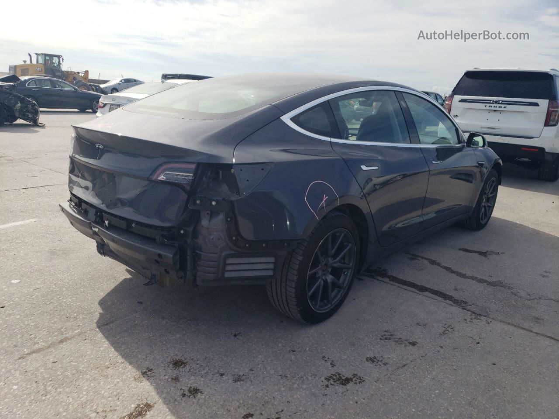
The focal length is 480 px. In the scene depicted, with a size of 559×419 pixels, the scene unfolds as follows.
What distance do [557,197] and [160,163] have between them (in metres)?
7.40

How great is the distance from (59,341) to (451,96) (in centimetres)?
825

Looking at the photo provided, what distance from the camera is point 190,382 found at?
8.43ft

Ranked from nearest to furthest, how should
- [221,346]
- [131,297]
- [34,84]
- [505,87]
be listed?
[221,346], [131,297], [505,87], [34,84]

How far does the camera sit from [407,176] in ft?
12.6

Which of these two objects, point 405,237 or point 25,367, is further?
point 405,237

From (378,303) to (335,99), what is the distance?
1.56 metres

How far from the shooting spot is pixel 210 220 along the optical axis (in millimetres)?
2574

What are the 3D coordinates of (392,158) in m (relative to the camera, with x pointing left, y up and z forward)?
(-0.87, 0.39, 3.71)

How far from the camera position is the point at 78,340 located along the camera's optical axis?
2904mm

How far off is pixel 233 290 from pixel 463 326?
1680mm

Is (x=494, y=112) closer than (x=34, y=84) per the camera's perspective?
Yes

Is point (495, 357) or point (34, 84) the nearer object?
point (495, 357)

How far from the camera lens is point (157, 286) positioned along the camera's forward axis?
370 cm

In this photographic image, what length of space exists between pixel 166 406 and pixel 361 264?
1.84m

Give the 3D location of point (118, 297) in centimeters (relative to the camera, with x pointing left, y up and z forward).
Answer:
(117, -63, 350)

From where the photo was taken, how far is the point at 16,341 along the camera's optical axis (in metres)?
2.85

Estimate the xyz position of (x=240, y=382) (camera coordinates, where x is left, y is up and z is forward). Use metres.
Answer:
(0.21, -0.93, 2.60)

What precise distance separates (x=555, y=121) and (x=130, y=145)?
7.78 metres

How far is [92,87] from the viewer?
34.5m

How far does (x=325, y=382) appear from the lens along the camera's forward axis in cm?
265

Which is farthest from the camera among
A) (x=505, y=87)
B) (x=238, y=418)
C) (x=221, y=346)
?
(x=505, y=87)

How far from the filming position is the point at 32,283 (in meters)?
3.60
